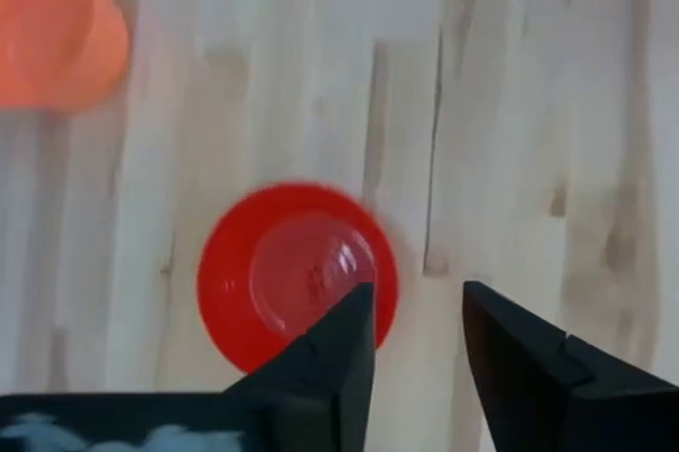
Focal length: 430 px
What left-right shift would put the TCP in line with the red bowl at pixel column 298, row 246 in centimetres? From here, 7.0 centimetres left.
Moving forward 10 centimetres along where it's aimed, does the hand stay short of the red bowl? yes
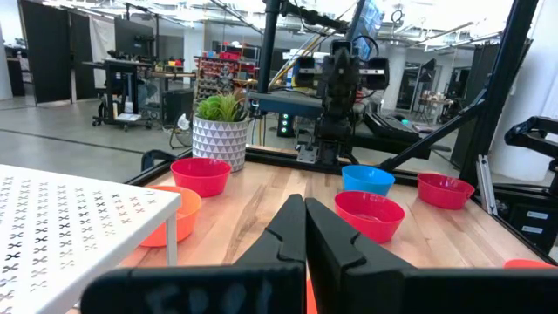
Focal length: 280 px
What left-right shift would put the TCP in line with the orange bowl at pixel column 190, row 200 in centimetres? From here, 17.8 centimetres left.
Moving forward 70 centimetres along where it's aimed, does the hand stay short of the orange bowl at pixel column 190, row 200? no
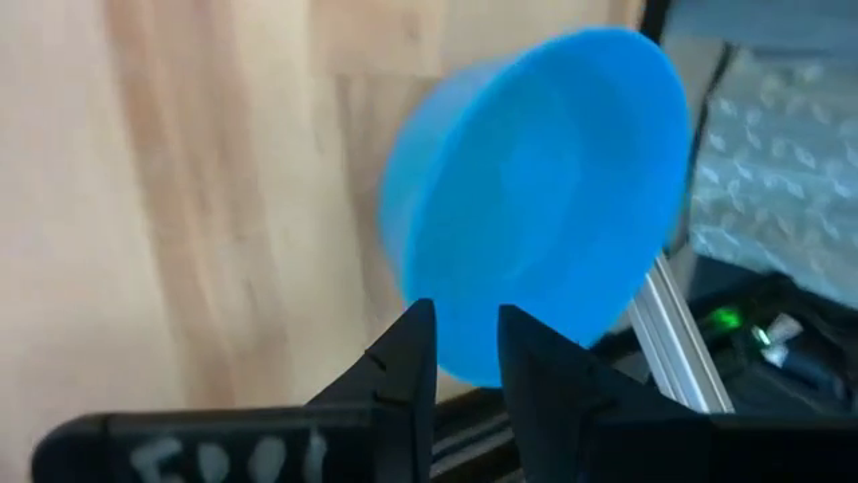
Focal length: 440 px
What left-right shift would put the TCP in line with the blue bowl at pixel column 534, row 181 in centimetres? From here, 3.2 centimetres right.
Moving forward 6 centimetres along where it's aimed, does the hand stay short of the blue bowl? yes
